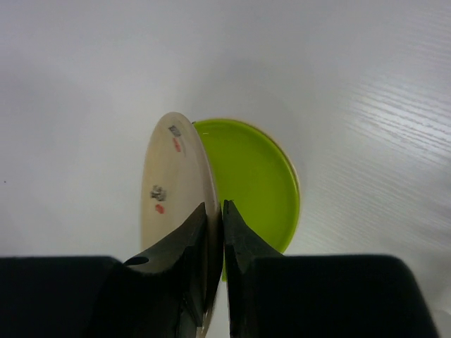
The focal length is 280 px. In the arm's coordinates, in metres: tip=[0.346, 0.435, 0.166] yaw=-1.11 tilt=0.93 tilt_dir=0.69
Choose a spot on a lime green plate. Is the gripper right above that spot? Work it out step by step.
Lime green plate: pixel (257, 183)
Where the gripper would land: (257, 194)
Offset right in the picture ≈ 0.000 m
Offset up in the picture ≈ 0.010 m
Picture right, in the arm's axes = (cos(yaw), sin(yaw)) = (cos(-1.11), sin(-1.11)) = (0.445, -0.896)
Picture up, in the arm's axes = (-sin(yaw), cos(yaw)) = (0.896, 0.445)
Move = offset right × picture right + offset up × picture up = 0.000 × (0.445, -0.896) + 0.010 × (0.896, 0.445) = (0.009, 0.004) m
Goal = tip + move = (0.346, 0.435) + (0.009, 0.004) = (0.355, 0.439) m
Length of the move = √(0.009² + 0.004²) = 0.010 m
Lined up (within 0.02 m)? 0.010 < 0.02, so yes
